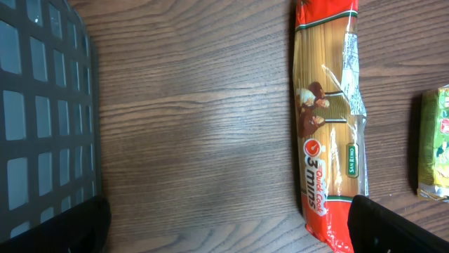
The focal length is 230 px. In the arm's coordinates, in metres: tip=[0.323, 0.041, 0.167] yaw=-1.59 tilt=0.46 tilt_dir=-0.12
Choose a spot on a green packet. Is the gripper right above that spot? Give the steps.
Green packet: at (433, 132)
Going straight down, the gripper lands at: (217, 156)
Error right in the image ≈ 0.240 m
Error up in the image ≈ 0.031 m
Image right, in the arm's axes = (cos(yaw), sin(yaw)) = (cos(-1.59), sin(-1.59)) = (-0.019, -1.000)
Image up, in the arm's axes = (-sin(yaw), cos(yaw)) = (1.000, -0.019)
Move = error right · image right + error up · image up = 0.240 · (-0.019, -1.000) + 0.031 · (1.000, -0.019) = (0.026, -0.241) m
New position = tip + move = (0.323, 0.041) + (0.026, -0.241) = (0.349, -0.200) m
Length of the move = √(0.026² + (-0.241)²) = 0.242 m
Lined up (within 0.02 m)? 0.242 ≥ 0.02, so no
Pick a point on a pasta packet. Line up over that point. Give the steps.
Pasta packet: at (331, 109)
Going straight down, the gripper lands at: (217, 156)
Error right in the image ≈ 0.111 m
Error up in the image ≈ 0.052 m
Image right, in the arm's axes = (cos(yaw), sin(yaw)) = (cos(-1.59), sin(-1.59)) = (-0.019, -1.000)
Image up, in the arm's axes = (-sin(yaw), cos(yaw)) = (1.000, -0.019)
Move = error right · image right + error up · image up = 0.111 · (-0.019, -1.000) + 0.052 · (1.000, -0.019) = (0.050, -0.112) m
New position = tip + move = (0.323, 0.041) + (0.050, -0.112) = (0.373, -0.071) m
Length of the move = √(0.050² + (-0.112)²) = 0.123 m
Lined up before the move (within 0.02 m)? 0.123 ≥ 0.02, so no
